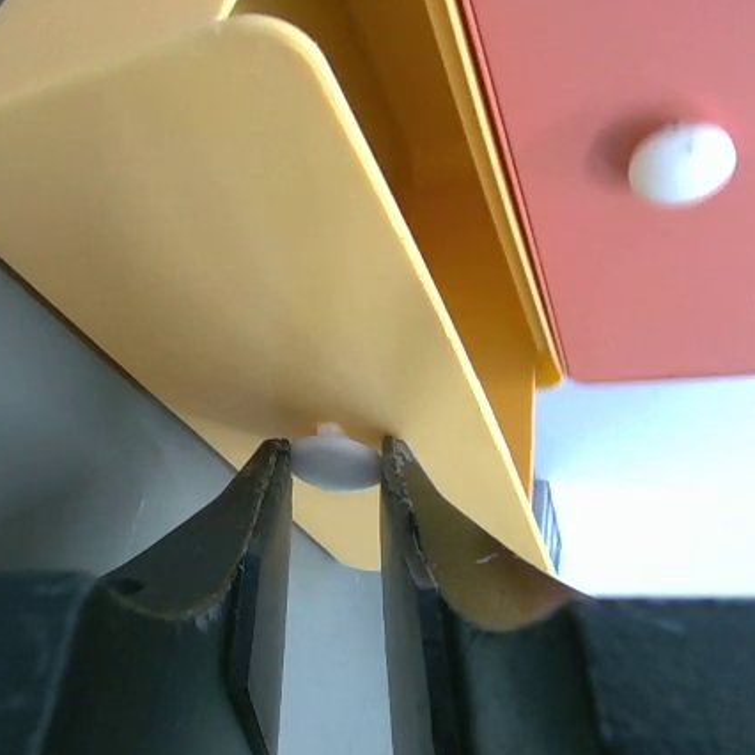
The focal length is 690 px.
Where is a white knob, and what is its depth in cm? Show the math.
Position in the image: (684, 162)
Edges: (630, 163), (736, 163)
Span in pixels = 736 − 630 = 106 px
Physical span ≈ 2.2 cm
Distance = focal length × physical span ÷ span in pixels = 690 × 2.2 ÷ 106 = 14.3 cm
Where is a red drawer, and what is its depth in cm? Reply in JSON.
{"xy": [617, 38], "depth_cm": 13.5}
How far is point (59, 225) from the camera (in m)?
0.104
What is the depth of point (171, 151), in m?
0.087
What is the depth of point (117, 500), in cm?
13.9
